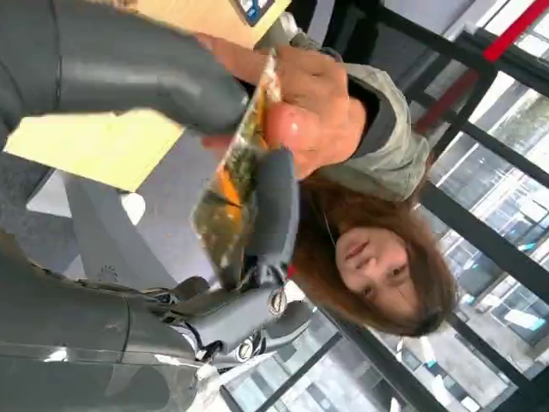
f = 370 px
### What is the distance between the camera and pixel (51,250)?
About 1.82 m from the camera.

### what depth is pixel (79,143) at
0.54 m, roughly.

### If I'm looking through this camera, how far away is pixel (110,255)?
Maybe 1.35 m.

### Tell me if pixel (249,18) is nearer to the camera than 0.45 m. (yes/no)
No

### What's the z-distance of pixel (20,207) from the camera?
1.49 m from the camera.

### distance camera pixel (19,164)
I'd say 1.33 m.

### What's the camera depth reading for pixel (100,251)?
Around 1.36 m.

